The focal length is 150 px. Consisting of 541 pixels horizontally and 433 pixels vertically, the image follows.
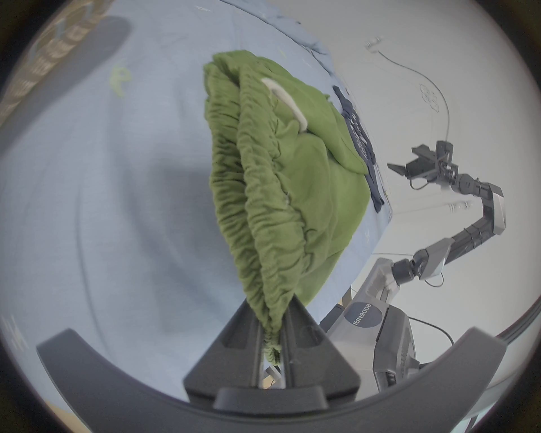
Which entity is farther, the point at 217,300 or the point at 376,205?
the point at 376,205

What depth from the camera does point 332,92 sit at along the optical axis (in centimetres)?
47.6

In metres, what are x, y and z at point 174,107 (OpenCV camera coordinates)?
(-0.081, -0.092, 0.091)

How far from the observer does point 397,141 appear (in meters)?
0.686

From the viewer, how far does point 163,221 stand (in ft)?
0.263

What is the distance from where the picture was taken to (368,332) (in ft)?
0.562

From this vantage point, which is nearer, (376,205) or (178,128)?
(178,128)

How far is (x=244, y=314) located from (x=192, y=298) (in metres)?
0.044

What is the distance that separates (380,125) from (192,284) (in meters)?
1.231

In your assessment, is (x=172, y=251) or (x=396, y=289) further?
(x=396, y=289)

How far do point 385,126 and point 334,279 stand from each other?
1099mm

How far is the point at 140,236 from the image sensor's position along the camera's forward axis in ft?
0.228

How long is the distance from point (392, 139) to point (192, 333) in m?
1.206

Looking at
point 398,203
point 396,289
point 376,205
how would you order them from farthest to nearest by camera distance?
point 398,203 > point 376,205 > point 396,289

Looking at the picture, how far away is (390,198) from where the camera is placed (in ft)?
2.573

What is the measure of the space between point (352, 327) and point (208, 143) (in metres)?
0.326

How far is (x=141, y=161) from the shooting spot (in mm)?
74

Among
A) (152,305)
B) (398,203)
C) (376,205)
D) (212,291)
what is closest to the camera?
(152,305)

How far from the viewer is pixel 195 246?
91mm

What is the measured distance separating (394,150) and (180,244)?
1.153m

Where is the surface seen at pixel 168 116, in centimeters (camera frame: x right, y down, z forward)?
(-8.2, -8.0, 8.7)

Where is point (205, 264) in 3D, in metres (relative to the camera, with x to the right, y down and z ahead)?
(-0.045, 0.034, 0.093)

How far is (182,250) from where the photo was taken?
8.5 centimetres
